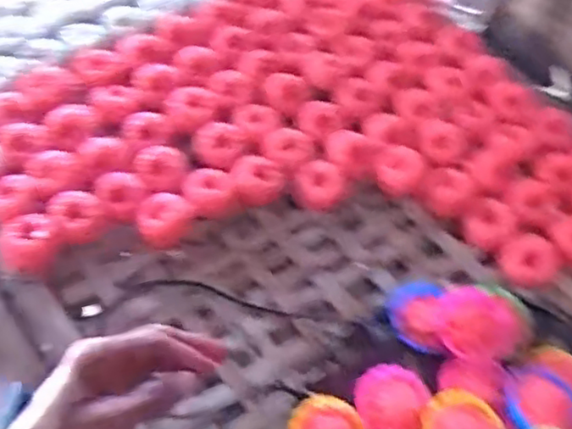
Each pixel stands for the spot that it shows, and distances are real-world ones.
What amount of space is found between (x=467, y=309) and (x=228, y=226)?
24.3cm

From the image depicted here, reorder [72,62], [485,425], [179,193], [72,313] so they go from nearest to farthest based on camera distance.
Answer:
[485,425]
[72,313]
[179,193]
[72,62]

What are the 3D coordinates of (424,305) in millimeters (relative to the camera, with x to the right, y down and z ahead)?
(124, 81, 580)

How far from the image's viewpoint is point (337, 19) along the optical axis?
2.586ft

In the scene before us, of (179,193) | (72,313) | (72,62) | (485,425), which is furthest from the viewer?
(72,62)

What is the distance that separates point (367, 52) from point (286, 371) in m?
0.394

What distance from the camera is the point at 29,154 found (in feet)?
2.108

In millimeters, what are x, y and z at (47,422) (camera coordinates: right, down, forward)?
(-148, 129, 404)

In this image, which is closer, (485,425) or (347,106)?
(485,425)

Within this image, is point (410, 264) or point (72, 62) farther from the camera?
point (72, 62)

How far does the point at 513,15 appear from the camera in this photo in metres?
0.932

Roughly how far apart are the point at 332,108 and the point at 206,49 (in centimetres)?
16.2

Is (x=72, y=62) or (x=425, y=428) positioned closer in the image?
(x=425, y=428)

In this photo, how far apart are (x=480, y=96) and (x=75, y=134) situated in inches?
17.94

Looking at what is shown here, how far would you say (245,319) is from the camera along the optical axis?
1.993 ft

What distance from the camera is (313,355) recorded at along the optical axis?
587mm

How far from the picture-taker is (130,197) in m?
0.640

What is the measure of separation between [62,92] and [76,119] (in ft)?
0.137

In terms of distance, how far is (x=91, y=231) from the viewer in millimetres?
621

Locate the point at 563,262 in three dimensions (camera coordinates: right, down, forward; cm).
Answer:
(27.0, 4.6, 62.9)

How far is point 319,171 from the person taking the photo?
0.674 m

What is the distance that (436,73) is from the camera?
762 mm

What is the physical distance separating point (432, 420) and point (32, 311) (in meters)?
0.362
